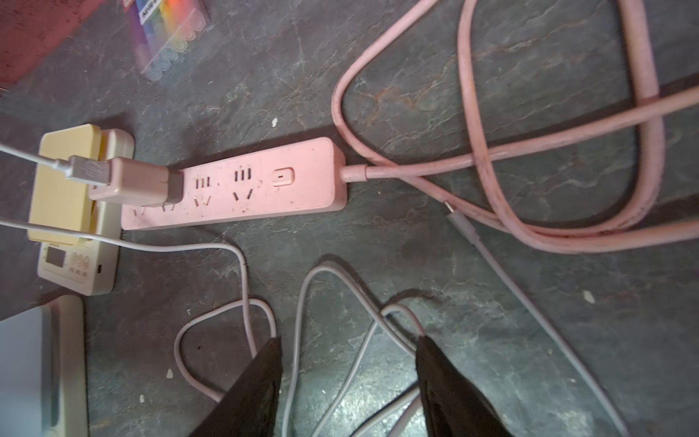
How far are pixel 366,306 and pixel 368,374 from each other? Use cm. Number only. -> 4.3
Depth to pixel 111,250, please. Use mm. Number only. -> 276
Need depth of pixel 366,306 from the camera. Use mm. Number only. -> 162
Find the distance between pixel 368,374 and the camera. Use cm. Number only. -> 16.2
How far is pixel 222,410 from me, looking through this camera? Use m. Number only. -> 0.063
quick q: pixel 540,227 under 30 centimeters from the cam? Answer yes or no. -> Yes.
